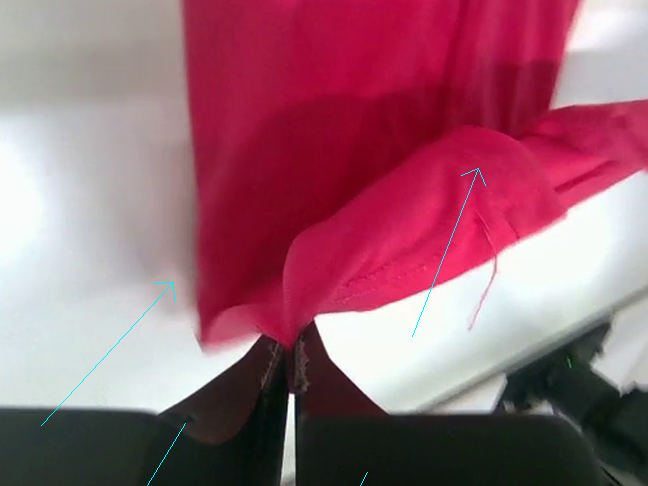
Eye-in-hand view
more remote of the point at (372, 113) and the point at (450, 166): point at (372, 113)
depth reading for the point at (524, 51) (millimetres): 269
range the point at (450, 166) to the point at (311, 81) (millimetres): 65
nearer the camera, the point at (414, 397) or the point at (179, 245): point at (179, 245)
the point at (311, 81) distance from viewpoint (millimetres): 207
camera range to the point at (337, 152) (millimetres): 229
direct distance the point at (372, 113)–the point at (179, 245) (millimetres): 104
